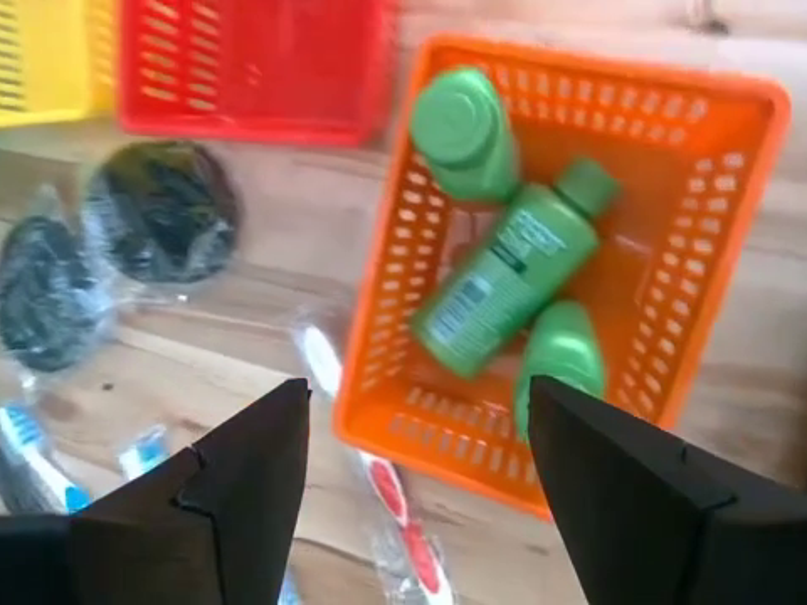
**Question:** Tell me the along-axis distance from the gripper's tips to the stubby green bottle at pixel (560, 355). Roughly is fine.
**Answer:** 63 mm.

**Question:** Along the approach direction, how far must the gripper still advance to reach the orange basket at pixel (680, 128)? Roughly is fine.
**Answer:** 102 mm.

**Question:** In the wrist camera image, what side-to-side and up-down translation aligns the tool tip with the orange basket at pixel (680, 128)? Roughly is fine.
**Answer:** 95 mm right; 47 mm up.

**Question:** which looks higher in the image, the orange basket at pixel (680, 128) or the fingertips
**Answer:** The orange basket at pixel (680, 128).

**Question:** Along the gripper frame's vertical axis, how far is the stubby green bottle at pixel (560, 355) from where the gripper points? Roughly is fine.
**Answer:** 21 mm down.

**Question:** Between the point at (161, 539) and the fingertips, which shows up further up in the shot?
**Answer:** The fingertips.

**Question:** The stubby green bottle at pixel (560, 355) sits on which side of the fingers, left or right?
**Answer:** Right.

